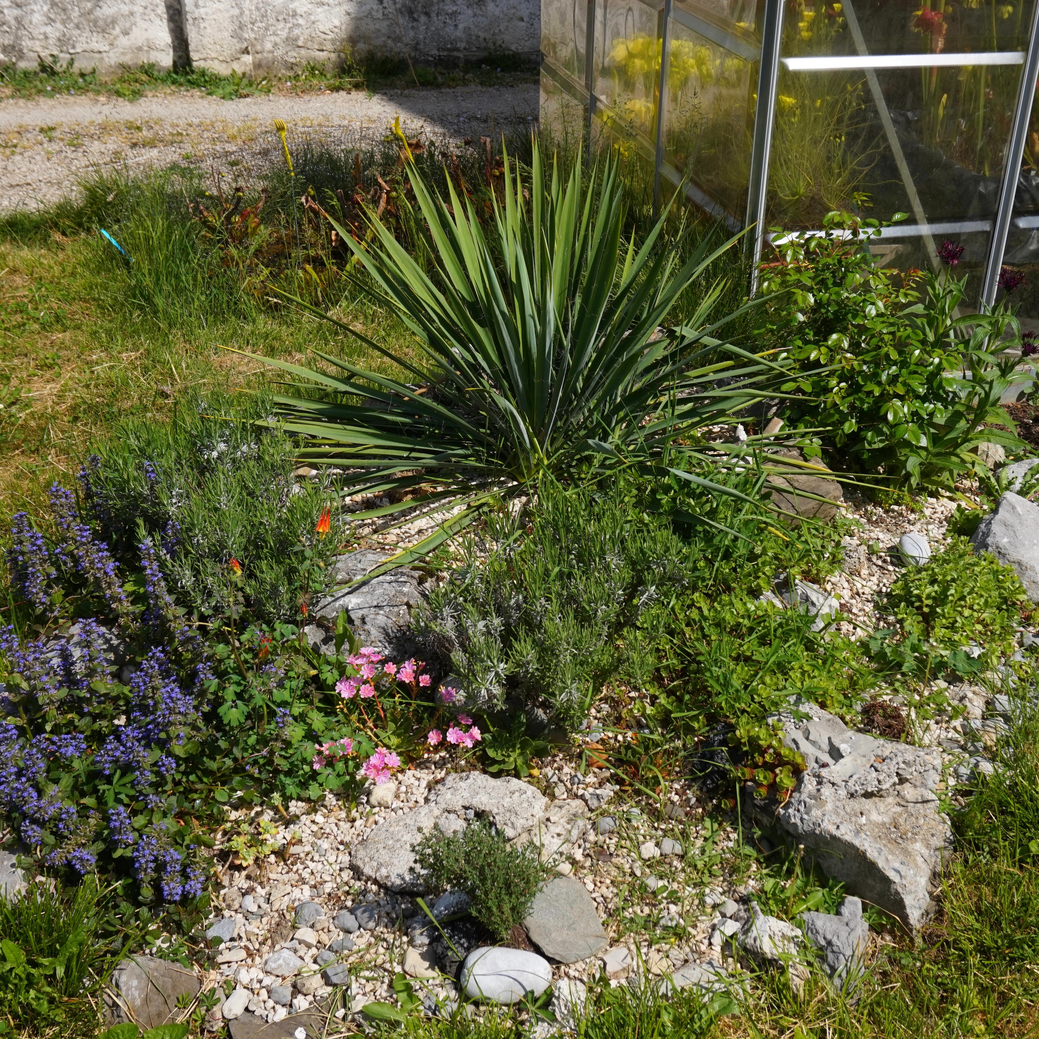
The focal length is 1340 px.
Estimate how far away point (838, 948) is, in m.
1.832
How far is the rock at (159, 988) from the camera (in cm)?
180.3
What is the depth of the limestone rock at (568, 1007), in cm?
161.2
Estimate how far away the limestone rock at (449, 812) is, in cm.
205.1
